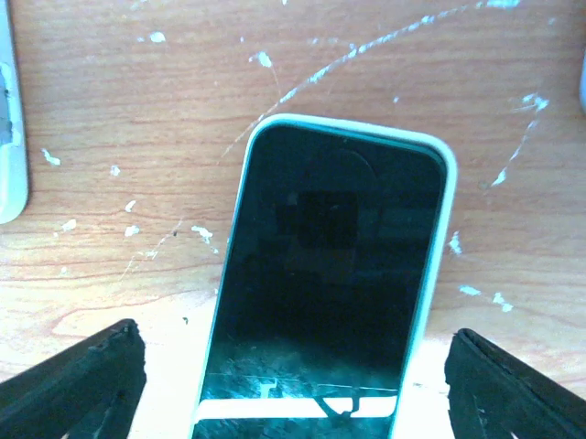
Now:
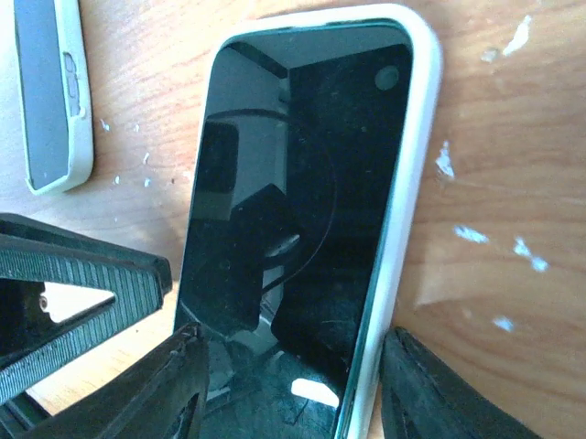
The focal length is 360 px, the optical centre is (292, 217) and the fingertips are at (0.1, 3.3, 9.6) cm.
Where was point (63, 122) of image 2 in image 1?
out of view
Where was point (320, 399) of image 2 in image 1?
[376, 414]
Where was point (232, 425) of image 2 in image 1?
out of view
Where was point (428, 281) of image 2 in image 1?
[441, 320]
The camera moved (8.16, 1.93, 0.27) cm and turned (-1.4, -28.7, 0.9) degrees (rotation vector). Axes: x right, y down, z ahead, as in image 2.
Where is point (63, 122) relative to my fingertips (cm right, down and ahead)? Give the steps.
Same point in image 1: out of view, so can't triangulate
Estimated depth ≈ 19.3 cm
Right of the camera ≈ -12.5 cm
Down from the camera ≈ -5.2 cm
From the fingertips = (right, down, depth) - fingertips = (-12.5, -5.2, 19.3) - (0.1, 3.3, 9.6) = (-12.6, -8.5, 9.7) cm
Would closing now pinch that exact spot? no
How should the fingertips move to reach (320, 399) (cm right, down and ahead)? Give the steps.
Same point in image 1: (376, 414)
Lens distortion: small
Without the rotation = (376, 414) rotated by (1.4, 28.7, -0.9) degrees = (615, 457)
Disparity in x = 615 - 320 = 295 px
Pixels from centre = 615 - 292 = 323 px
Depth = (focal length * move right - pixels from centre * move ahead) / disparity = (360 * 8.16 - 323 * 0.27) / 295 = (2937.6 - 87.21) / 295 = 2850.39 / 295 = 9.7 cm
Right of the camera = (x - centre x) * depth / focal length = (320 - 292) * 9.7 / 360 = 0.8 cm
Down from the camera = (y - centre y) * depth / focal length = (399 - 217) * 9.7 / 360 = 4.9 cm
From the fingertips = (right, down, depth) - fingertips = (0.8, 4.9, 9.7) - (0.1, 3.3, 9.6) = (0.7, 1.6, 0.1) cm
Would closing now pinch that exact spot? maybe
